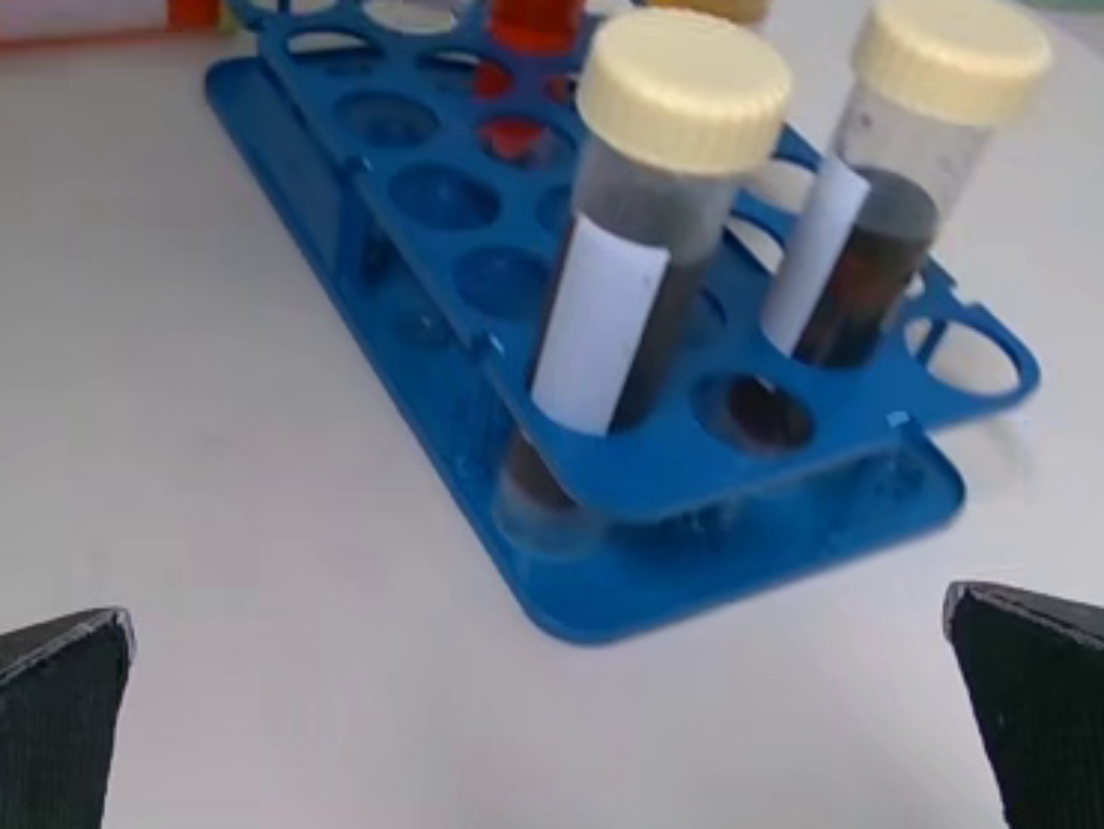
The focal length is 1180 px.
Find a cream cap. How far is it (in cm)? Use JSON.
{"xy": [678, 87], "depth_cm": 18.5}
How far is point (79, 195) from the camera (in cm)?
33.6
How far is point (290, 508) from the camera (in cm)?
27.4
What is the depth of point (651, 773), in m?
0.243
